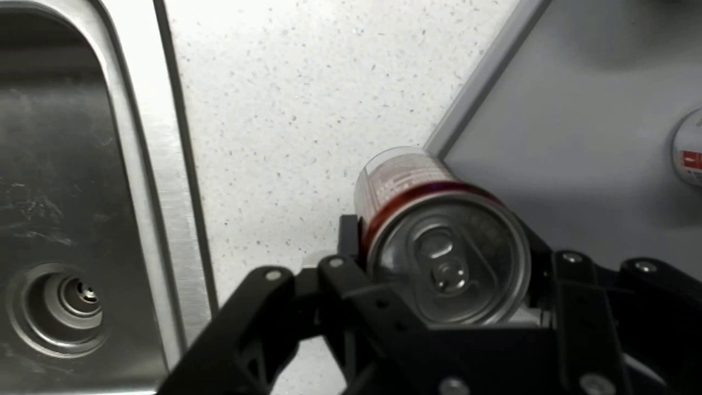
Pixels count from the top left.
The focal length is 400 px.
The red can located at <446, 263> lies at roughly 5.8 inches from the camera.
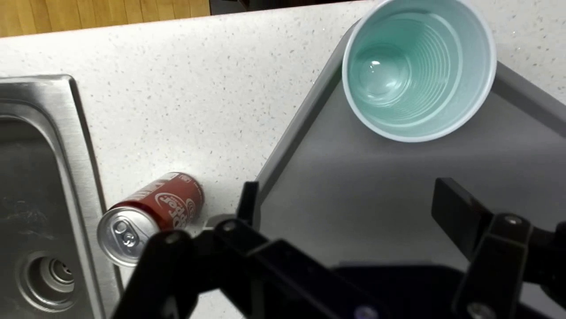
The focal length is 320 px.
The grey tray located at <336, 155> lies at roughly 13.4 inches from the camera.
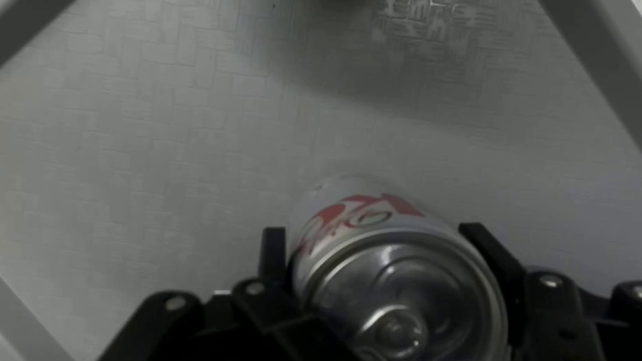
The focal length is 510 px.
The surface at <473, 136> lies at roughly 9.1 inches from the camera.
